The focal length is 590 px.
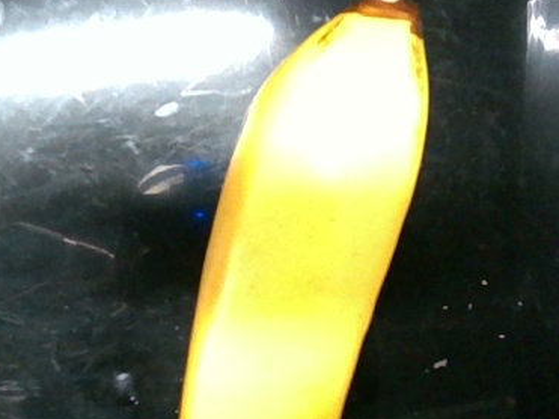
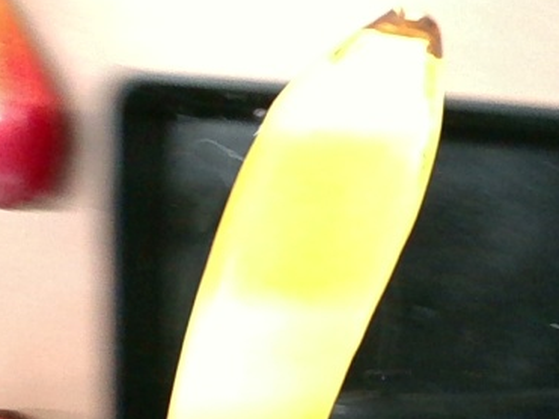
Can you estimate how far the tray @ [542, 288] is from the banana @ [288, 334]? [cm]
27.5

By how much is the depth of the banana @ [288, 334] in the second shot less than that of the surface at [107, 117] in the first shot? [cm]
2.7

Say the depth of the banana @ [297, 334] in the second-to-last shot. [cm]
10.6

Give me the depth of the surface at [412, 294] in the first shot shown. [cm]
14.9

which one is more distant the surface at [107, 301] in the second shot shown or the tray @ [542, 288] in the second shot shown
tray @ [542, 288] in the second shot shown

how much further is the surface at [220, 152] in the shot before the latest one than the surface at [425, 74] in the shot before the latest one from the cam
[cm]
2.7

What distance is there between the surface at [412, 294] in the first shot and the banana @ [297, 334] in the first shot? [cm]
5.3

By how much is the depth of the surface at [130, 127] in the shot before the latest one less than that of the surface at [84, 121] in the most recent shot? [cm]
18.5

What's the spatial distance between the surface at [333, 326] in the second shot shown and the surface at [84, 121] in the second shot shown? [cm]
25.1

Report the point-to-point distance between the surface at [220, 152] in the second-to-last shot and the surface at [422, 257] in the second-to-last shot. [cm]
5.7

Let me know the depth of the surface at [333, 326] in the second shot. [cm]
11.0

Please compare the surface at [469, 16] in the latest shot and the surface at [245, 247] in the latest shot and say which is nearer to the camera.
surface at [245, 247] in the latest shot

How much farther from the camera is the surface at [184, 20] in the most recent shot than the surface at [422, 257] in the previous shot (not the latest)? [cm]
16.3

